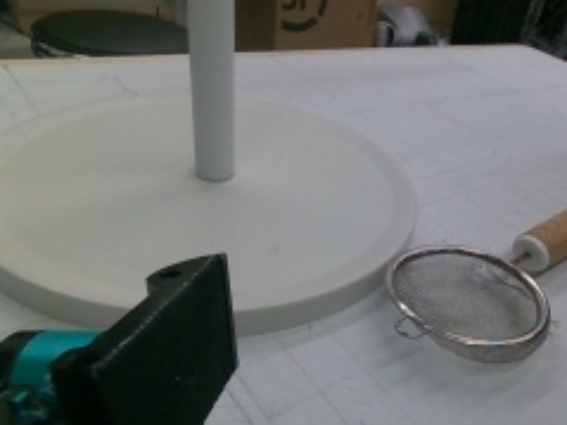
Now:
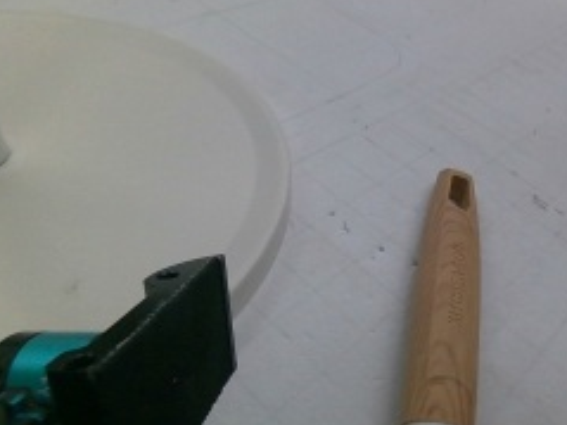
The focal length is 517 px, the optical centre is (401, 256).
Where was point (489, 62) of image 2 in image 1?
[565, 161]
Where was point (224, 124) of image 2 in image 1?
[370, 174]
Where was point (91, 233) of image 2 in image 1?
[285, 223]
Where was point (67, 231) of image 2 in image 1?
[271, 220]
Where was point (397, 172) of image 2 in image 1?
[492, 221]
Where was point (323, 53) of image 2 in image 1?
[436, 143]
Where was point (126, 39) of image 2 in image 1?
[303, 118]
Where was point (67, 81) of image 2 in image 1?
[267, 138]
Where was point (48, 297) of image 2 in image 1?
[261, 253]
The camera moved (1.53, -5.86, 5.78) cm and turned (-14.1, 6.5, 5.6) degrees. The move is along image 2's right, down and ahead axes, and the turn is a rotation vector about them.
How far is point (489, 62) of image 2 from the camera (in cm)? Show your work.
In image 1: (565, 161)
Lens distortion: small
Without the rotation = (565, 161) rotated by (14.1, -6.5, -5.6) degrees = (496, 11)
Disparity in y = 11 - 62 = -51 px
Pixels from centre = 11 - 256 = -245 px
Depth = (focal length × move down - pixels from centre × move ahead) / disparity = (517 × (-5.86) - (-245) × 5.78) / (-51) = (-3029.62 - (-1416.1)) / (-51) = -1613.52 / (-51) = 31.6 cm
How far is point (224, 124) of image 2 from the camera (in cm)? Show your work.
In image 1: (370, 174)
Lens distortion: small
Without the rotation = (370, 174) rotated by (14.1, -6.5, -5.6) degrees = (291, 40)
Disparity in y = 40 - 124 = -84 px
Pixels from centre = 40 - 256 = -216 px
Depth = (focal length × move down - pixels from centre × move ahead) / disparity = (517 × (-5.86) - (-216) × 5.78) / (-84) = (-3029.62 - (-1248.48)) / (-84) = -1781.14 / (-84) = 21.2 cm
